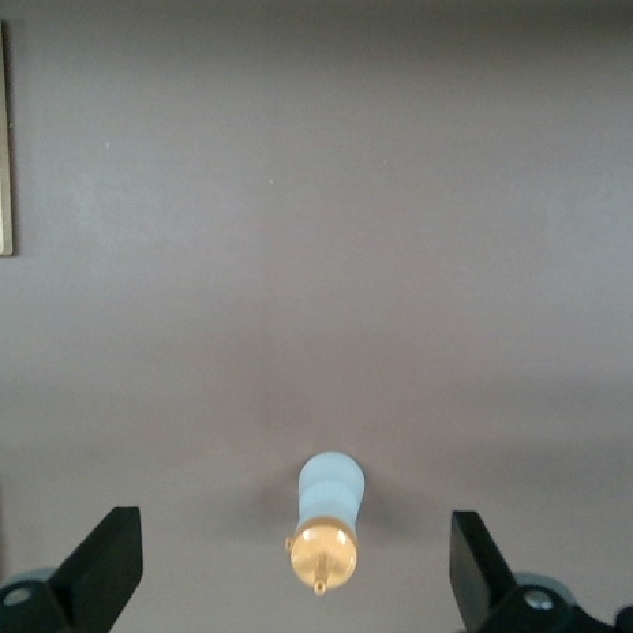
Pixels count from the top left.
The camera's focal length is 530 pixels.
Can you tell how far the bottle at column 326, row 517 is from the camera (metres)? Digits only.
0.436
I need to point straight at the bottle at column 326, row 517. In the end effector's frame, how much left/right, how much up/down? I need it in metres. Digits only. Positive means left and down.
-0.007, 0.127
